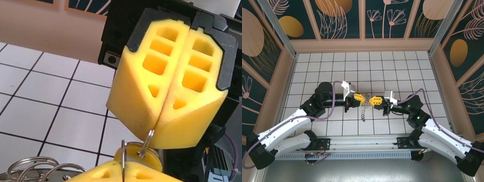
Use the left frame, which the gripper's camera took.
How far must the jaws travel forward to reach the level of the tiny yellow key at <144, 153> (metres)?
Approx. 0.016 m.
